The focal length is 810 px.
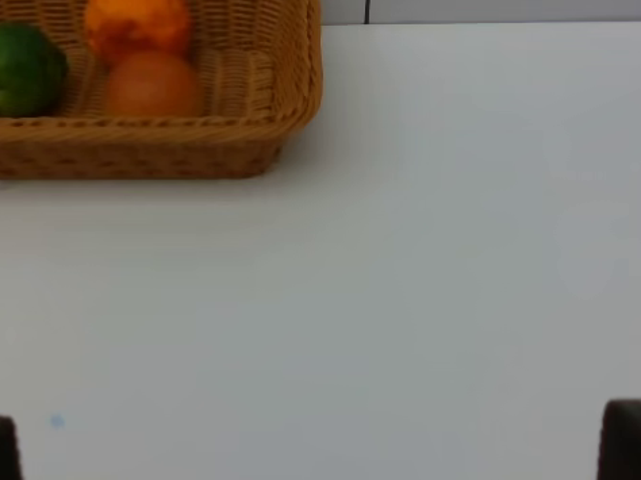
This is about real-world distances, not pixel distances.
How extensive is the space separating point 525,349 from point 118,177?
283 millimetres

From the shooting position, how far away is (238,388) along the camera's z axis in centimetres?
43.8

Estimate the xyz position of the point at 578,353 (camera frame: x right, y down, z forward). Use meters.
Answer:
(0.141, 0.062, 0.458)

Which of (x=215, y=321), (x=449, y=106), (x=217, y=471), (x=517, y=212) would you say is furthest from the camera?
(x=449, y=106)

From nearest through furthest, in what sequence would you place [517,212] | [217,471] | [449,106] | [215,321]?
[217,471], [215,321], [517,212], [449,106]

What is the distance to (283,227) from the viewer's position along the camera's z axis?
52.2cm

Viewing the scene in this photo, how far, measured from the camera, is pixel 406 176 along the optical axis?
1.824ft

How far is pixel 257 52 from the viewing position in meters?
0.638

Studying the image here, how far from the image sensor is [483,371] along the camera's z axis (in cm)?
44.9

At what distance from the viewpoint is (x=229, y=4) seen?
627 mm

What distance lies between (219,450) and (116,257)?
15.1 cm

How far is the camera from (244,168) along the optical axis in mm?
536

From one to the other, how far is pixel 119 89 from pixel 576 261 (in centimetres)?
30.9

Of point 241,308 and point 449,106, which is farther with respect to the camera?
point 449,106

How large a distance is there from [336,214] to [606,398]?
19.4 cm

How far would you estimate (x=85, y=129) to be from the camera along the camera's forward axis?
0.485 meters

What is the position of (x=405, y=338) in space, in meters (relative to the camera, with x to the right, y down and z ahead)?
(0.048, 0.056, 0.463)

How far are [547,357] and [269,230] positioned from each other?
0.183 meters

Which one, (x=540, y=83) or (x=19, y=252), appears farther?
(x=540, y=83)

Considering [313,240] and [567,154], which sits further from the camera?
[567,154]

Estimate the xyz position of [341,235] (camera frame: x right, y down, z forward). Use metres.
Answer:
(0.013, -0.003, 0.518)

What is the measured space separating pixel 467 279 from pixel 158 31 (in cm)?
27.1

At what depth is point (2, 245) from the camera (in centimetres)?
50.7
